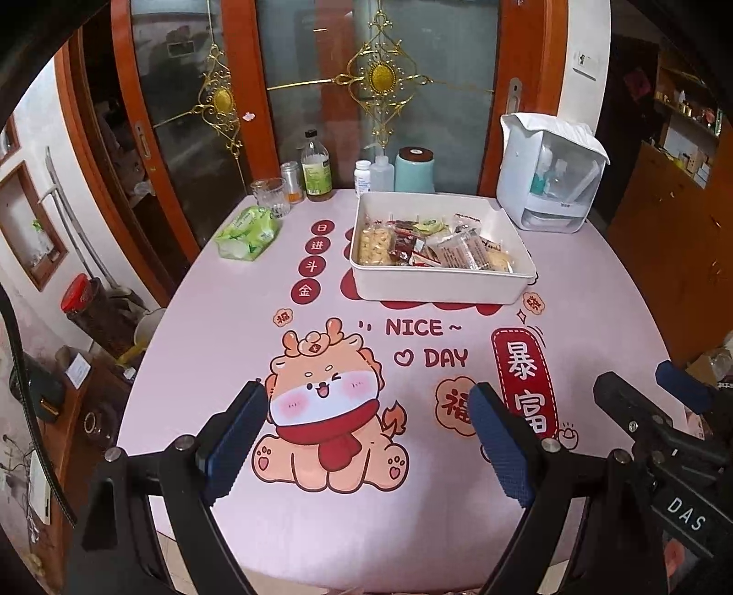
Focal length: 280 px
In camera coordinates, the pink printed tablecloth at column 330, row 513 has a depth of 0.281 metres.
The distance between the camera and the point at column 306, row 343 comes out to 0.441 metres.
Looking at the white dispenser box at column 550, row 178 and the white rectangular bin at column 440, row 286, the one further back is the white dispenser box.
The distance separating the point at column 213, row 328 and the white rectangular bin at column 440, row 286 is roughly 0.407 metres.
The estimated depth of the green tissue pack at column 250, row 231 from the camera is 0.582 metres.
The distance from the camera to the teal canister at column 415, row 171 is 0.620 metres.
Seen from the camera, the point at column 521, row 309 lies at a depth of 0.472 metres.
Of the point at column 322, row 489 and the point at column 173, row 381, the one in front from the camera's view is the point at column 322, row 489.
